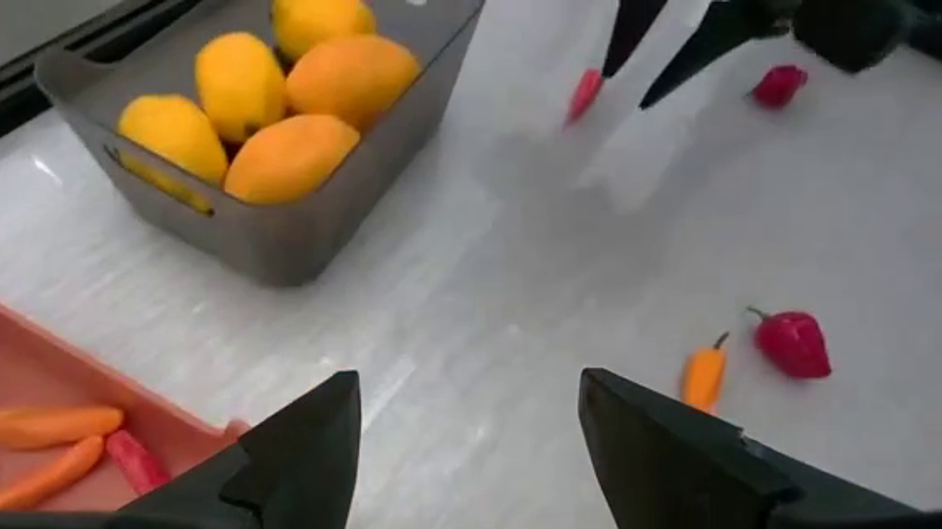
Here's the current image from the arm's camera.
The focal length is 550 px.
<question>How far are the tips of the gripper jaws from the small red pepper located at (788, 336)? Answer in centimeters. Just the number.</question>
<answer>25.2</answer>
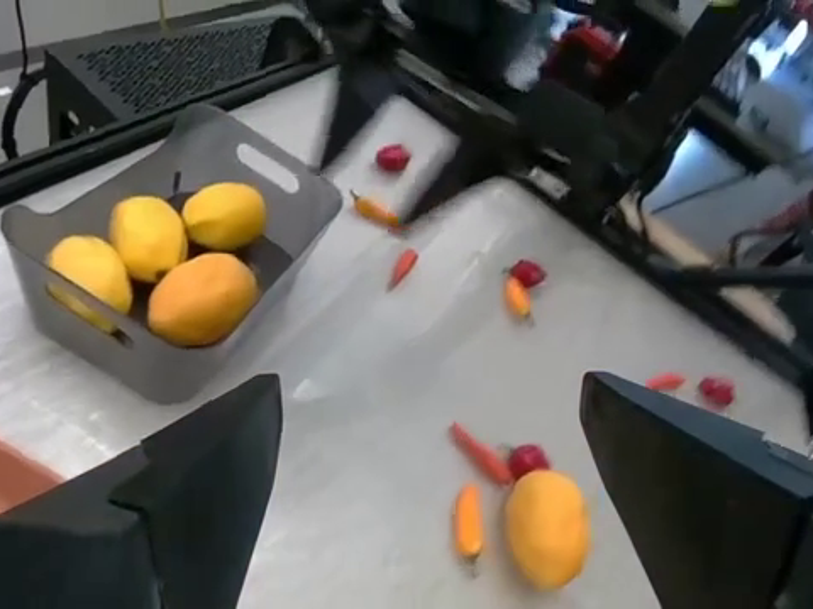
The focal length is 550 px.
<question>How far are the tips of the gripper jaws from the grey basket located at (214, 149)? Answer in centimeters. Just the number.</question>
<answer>38.2</answer>
